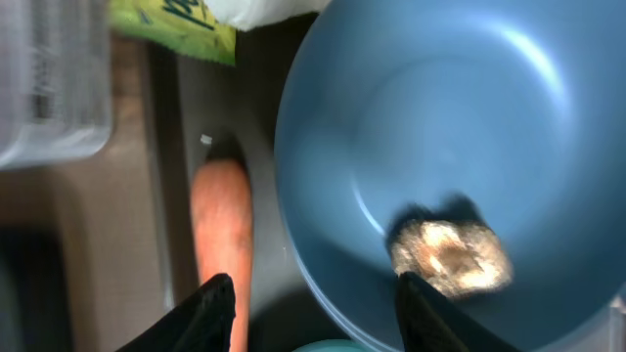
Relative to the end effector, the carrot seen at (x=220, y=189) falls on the left.
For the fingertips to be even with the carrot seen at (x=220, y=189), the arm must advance 5.7 centimetres.
